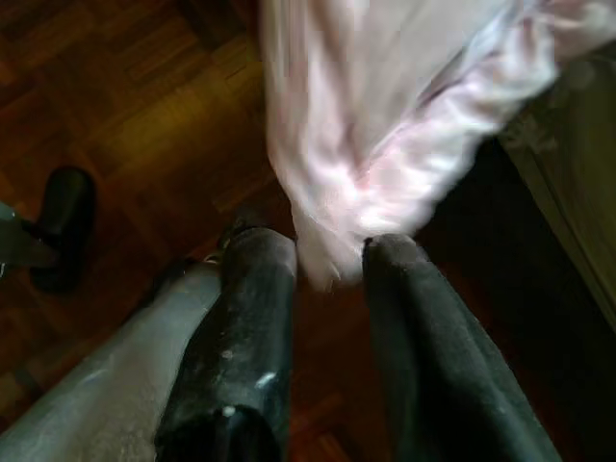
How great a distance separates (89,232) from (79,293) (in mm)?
105

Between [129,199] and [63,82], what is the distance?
0.713ft

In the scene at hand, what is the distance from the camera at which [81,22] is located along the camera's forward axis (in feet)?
2.044

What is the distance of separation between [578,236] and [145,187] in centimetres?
61.3

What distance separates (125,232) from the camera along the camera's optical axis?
0.645 meters

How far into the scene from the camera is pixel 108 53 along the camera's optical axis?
626 millimetres

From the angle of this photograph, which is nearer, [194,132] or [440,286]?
[440,286]

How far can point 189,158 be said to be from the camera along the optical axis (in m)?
0.641

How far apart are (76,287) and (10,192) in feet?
0.621

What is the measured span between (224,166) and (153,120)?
14.1 centimetres

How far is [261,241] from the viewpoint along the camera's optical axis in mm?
84

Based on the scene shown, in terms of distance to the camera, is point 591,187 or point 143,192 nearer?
point 591,187

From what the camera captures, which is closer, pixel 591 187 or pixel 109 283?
pixel 591 187

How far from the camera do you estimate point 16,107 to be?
0.629 meters

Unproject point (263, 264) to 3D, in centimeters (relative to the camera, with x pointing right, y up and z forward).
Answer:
(-0.8, -0.7, 7.4)

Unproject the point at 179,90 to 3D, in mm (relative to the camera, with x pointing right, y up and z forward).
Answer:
(-207, 226, 636)

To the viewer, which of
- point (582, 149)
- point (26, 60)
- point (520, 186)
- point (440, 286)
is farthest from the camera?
point (26, 60)

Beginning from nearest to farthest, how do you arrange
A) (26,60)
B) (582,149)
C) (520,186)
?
(582,149), (520,186), (26,60)

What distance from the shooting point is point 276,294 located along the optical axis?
6.8 centimetres

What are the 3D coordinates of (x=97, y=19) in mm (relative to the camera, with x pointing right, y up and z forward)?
(-337, 338, 624)

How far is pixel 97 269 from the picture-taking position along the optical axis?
64.7cm

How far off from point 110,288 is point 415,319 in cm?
68.6

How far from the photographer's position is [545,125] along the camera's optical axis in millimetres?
350
